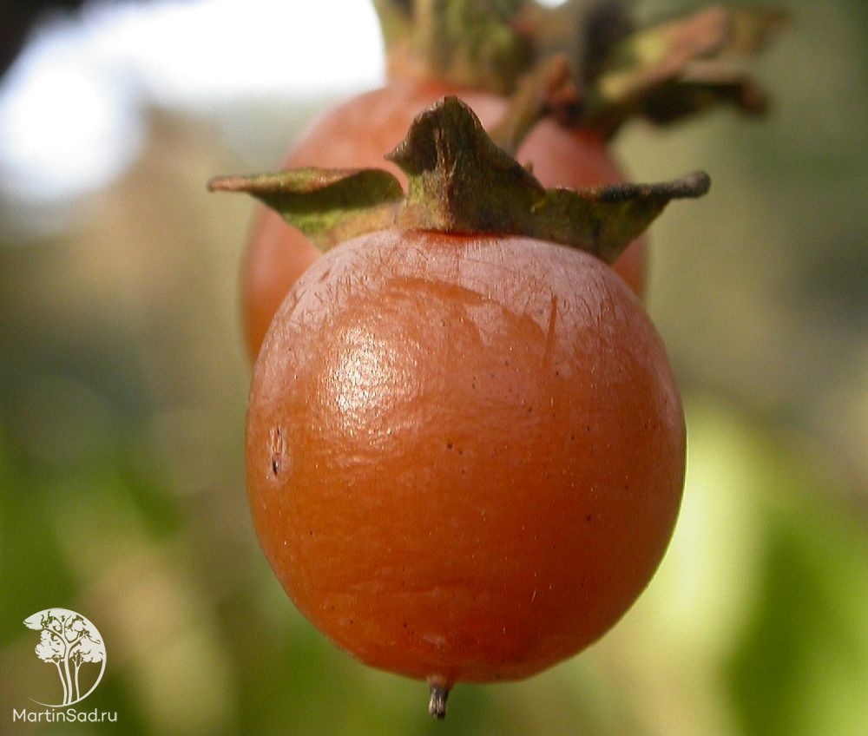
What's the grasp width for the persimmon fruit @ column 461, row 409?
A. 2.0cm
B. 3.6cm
A. 2.0cm
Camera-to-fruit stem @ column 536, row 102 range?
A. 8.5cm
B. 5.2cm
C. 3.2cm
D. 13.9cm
A. 8.5cm
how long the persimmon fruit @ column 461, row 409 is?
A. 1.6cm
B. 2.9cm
B. 2.9cm
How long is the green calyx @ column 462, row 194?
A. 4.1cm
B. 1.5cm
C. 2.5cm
C. 2.5cm
